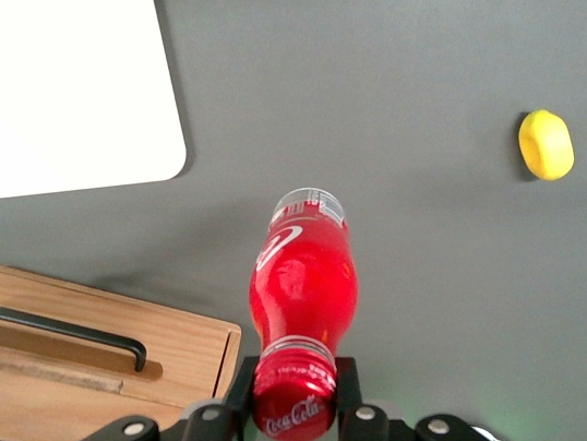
(1) Distance of the spot at pixel column 47, row 109 from the lens?
Solution: 19.0 inches
(2) Checking: how far is the spot at pixel column 47, row 109 from the spot at pixel column 32, row 123?
Solution: 1.0 inches
(3) Tell me the distance between the camera and the spot at pixel column 515, row 150.
Solution: 19.8 inches
(4) Tell me how far into the scene the spot at pixel column 462, row 301 sits, measured from the camera.
Solution: 22.9 inches
(5) Is the spot at pixel column 157, row 241 out past 9 inches from the camera? Reply YES or NO.
Solution: YES
(6) what depth is the spot at pixel column 68, row 76 at
Solution: 18.5 inches
(7) Give the range difference of the spot at pixel column 582, row 355 relative to the spot at pixel column 32, row 123.
Solution: 5.2 inches
